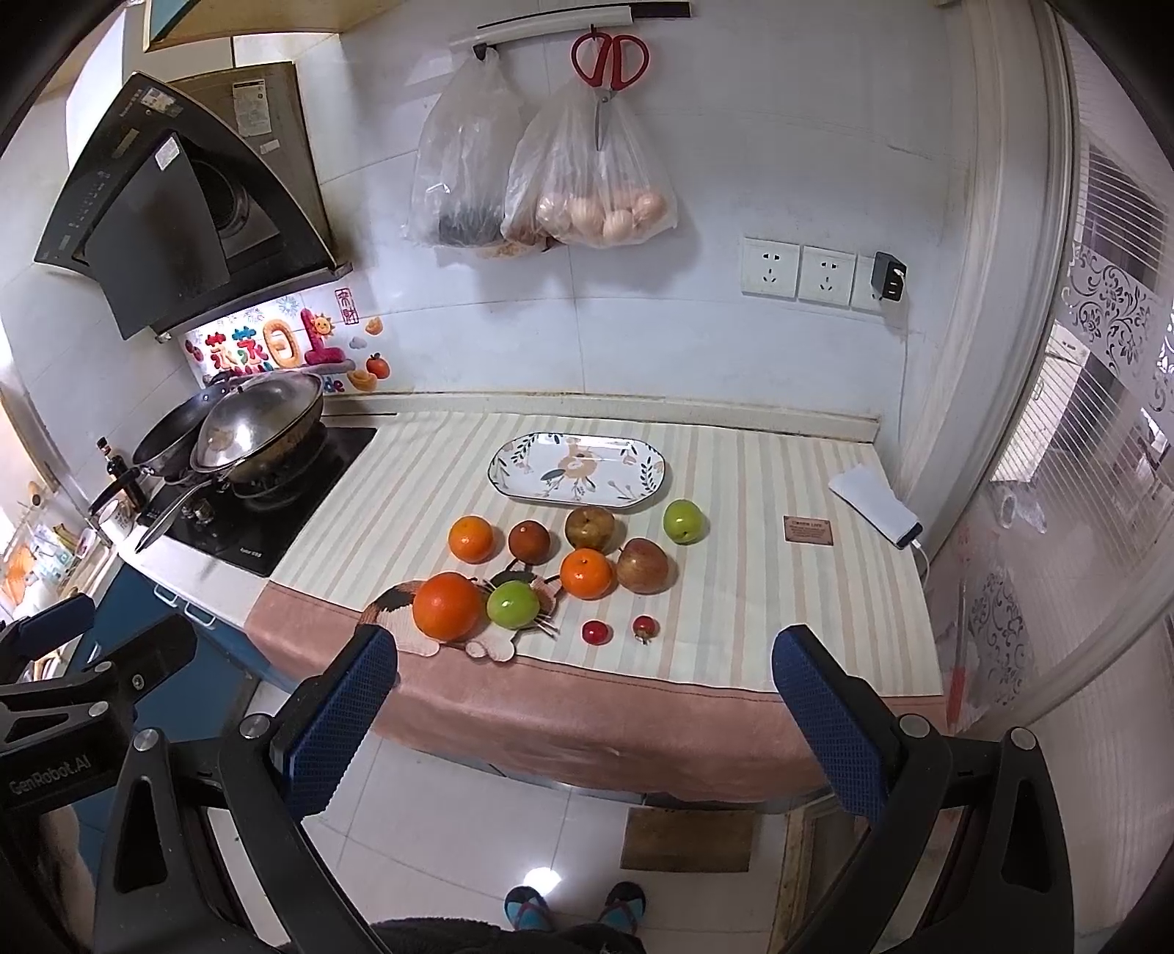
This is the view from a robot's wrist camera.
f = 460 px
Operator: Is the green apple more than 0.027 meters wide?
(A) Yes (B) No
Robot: (A)
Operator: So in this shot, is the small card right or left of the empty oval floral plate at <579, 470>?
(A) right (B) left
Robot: (A)
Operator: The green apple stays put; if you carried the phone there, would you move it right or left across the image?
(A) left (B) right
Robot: (A)
